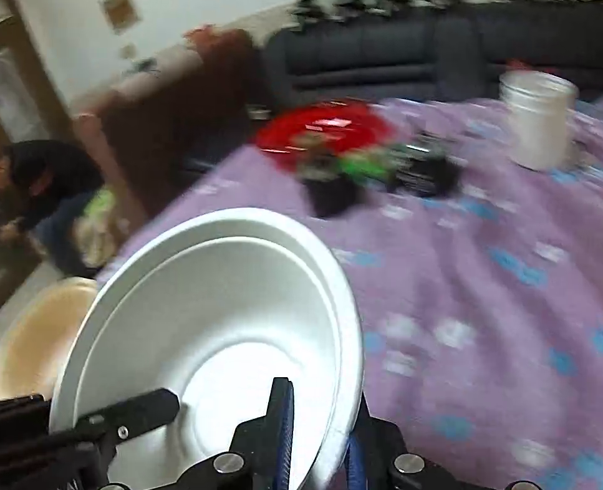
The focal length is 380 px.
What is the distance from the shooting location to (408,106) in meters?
0.605

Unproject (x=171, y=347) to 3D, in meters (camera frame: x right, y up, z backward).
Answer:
(-0.059, -0.045, -0.161)

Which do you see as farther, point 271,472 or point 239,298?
point 239,298

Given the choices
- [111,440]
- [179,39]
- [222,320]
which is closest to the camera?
[111,440]

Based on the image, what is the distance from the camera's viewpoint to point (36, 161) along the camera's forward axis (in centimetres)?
160.4

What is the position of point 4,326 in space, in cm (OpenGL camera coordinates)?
(-212.6, -50.8, -207.5)

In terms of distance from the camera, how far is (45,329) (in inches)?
11.99

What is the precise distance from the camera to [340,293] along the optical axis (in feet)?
0.368

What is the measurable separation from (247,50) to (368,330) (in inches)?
69.73

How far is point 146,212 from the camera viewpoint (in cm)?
140.4

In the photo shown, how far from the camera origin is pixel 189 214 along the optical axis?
1.759 feet

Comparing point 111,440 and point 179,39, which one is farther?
point 179,39

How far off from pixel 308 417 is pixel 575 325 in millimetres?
226

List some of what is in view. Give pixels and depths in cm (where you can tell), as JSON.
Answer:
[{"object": "person", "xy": [36, 183], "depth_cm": 161.3}, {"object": "white tub", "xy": [538, 121], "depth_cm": 34.8}, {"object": "red dish", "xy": [323, 127]}]

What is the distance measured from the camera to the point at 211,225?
0.507ft

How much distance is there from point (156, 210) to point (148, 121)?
13.87 inches

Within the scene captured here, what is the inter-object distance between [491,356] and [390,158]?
0.281m

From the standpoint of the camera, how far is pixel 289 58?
4.863 feet
